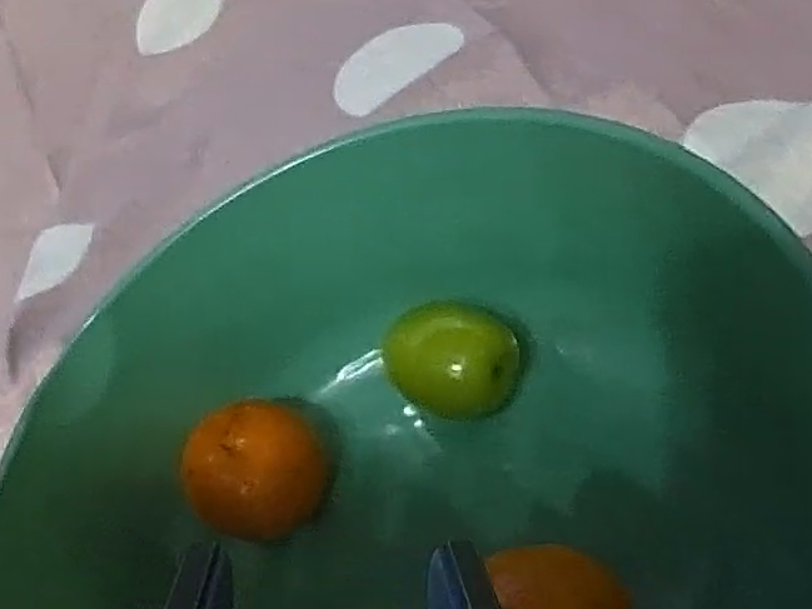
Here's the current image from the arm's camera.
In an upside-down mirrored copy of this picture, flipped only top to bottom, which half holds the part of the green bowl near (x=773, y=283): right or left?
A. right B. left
A
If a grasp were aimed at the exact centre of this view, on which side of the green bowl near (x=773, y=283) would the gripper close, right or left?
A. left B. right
A
